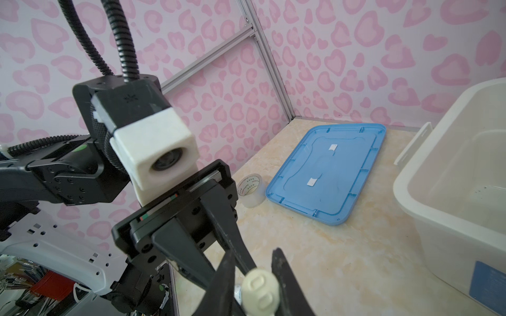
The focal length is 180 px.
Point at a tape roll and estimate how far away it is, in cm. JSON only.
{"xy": [250, 187], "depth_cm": 56.7}
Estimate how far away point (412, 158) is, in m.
0.216
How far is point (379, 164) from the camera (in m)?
0.434
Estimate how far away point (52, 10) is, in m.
0.464
